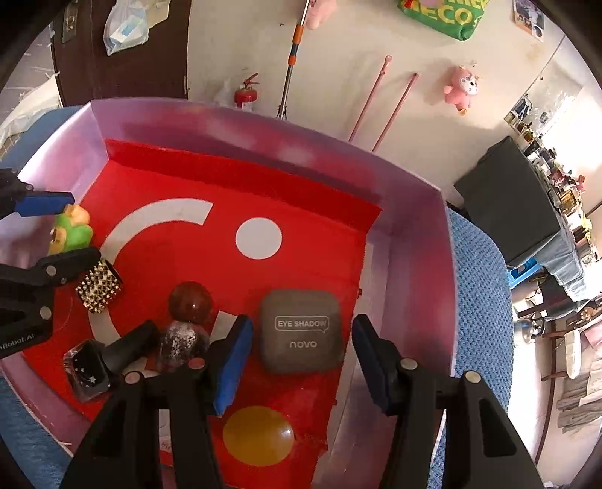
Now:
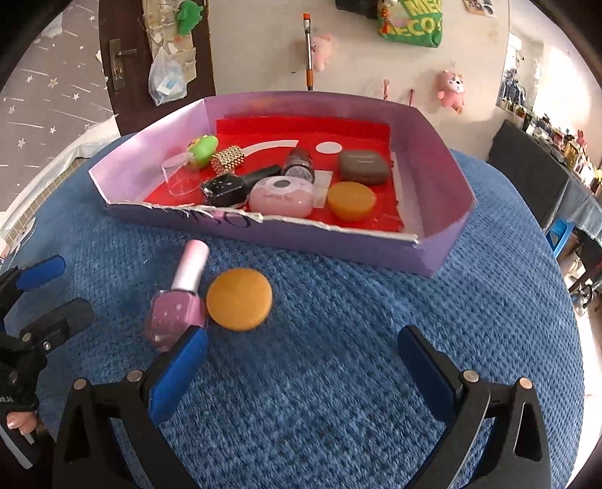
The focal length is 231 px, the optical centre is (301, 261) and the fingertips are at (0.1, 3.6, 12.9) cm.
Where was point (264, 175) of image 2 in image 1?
[136, 348]
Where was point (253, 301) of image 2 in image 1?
out of view
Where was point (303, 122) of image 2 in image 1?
[232, 168]
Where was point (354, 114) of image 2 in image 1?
[321, 166]
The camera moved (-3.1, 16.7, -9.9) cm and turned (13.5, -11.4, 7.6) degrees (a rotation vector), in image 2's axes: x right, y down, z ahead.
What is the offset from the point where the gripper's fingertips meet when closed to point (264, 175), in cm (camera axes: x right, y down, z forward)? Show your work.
Same point in image 1: (136, 348)
Lens distortion: too large to triangulate
Depth ≈ 20.2 cm
Right of the camera ≈ -3.4 cm
Down from the camera ≈ -7.9 cm
From the fingertips = (right, down, depth) − fingertips = (-3.4, -7.9, 20.2) − (0.1, 3.6, 12.9) = (-3.5, -11.5, 7.3) cm
Between the fingers? no
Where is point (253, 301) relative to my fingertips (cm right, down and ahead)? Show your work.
Same point in image 1: out of view, so can't triangulate
Depth ≈ 12.0 cm
Right of the camera = (x − centre x) × depth / focal length = (253 − 301) × 12.0 / 231 = -2.5 cm
Down from the camera = (y − centre y) × depth / focal length = (301 − 261) × 12.0 / 231 = 2.1 cm
From the fingertips = (right, down, depth) − fingertips = (-2.5, 2.1, 12.0) − (0.1, 3.6, 12.9) = (-2.6, -1.5, -0.9) cm
Between the fingers? maybe
